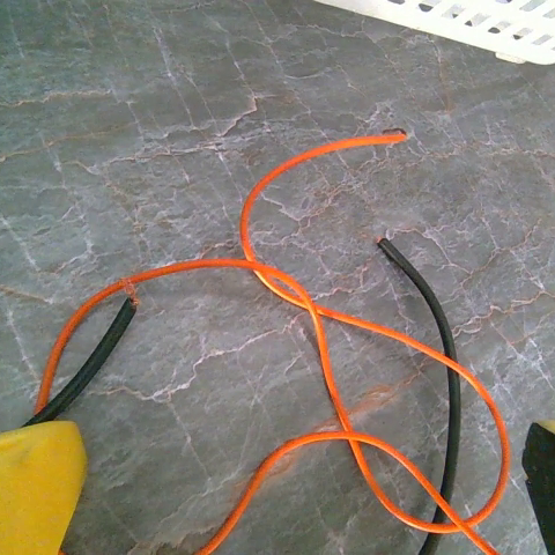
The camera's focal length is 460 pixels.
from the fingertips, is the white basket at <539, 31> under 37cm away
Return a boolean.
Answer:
true
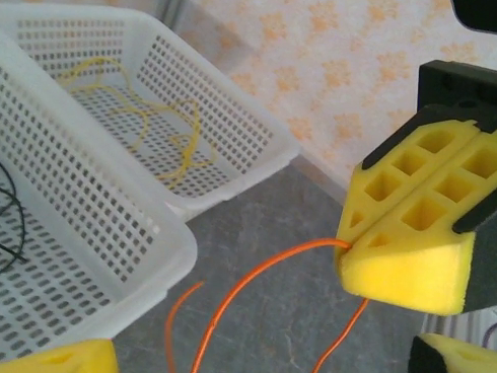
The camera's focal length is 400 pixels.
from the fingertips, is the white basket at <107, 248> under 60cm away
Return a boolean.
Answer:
true
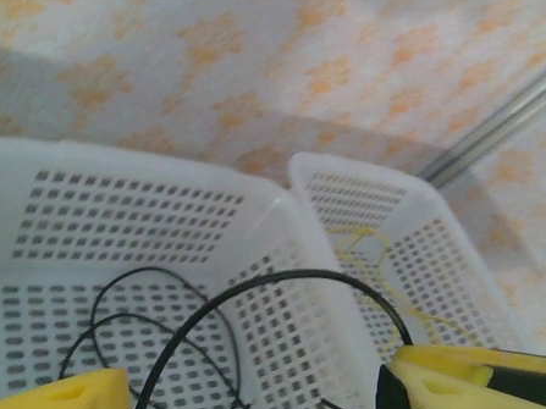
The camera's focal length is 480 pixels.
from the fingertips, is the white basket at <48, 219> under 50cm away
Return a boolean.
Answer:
true
